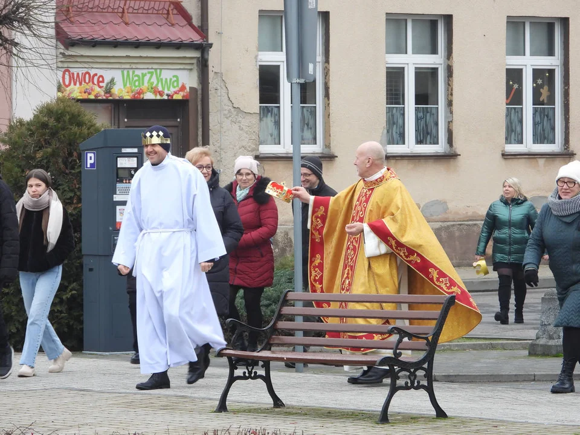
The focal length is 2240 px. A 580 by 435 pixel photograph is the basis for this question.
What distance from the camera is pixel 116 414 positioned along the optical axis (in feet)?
44.8

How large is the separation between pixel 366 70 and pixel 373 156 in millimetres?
23971

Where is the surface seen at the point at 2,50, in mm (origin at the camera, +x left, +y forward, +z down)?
(4380, 34091, -2542)

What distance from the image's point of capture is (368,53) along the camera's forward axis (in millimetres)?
40974

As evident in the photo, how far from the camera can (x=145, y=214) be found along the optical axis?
1656 centimetres

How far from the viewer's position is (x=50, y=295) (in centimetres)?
1852

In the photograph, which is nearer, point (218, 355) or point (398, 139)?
point (218, 355)

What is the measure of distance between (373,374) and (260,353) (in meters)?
3.10

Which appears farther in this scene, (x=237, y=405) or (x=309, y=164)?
(x=309, y=164)

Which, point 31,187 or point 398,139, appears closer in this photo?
point 31,187

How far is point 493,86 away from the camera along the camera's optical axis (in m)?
42.8

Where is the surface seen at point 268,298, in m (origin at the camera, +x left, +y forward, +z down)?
(0.21, 21.56, 0.78)

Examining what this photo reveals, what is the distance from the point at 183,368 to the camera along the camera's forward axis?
758 inches

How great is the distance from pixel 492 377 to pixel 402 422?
17.0 feet

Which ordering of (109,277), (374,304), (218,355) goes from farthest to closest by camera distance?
(109,277) > (374,304) > (218,355)

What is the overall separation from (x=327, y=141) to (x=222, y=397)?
2735 centimetres

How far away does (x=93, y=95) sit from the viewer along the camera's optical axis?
37401mm

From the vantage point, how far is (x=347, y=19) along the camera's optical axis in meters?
40.5

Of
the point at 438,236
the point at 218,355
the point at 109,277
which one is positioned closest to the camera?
the point at 218,355

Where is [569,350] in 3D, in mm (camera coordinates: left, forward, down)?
(-2080, 16680, 987)

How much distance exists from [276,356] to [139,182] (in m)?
3.46

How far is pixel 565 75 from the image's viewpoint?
44.2 meters

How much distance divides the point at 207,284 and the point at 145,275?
0.71 meters
